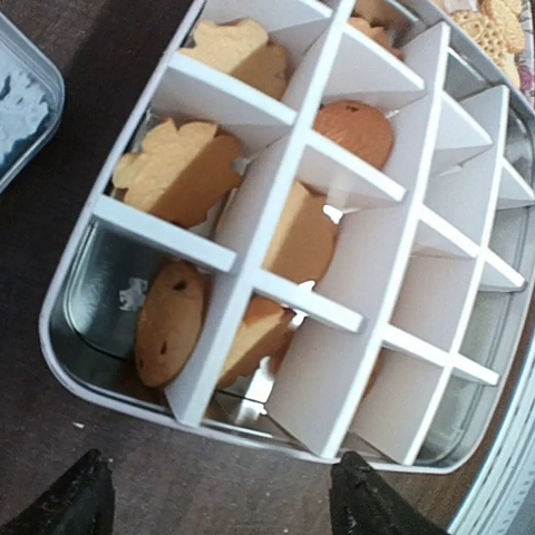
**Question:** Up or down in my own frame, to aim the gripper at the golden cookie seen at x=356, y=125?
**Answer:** Up

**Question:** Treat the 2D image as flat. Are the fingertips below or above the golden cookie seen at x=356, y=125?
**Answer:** Below

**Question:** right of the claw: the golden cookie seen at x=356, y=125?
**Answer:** Yes

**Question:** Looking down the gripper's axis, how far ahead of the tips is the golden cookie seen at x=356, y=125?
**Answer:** 84 millimetres

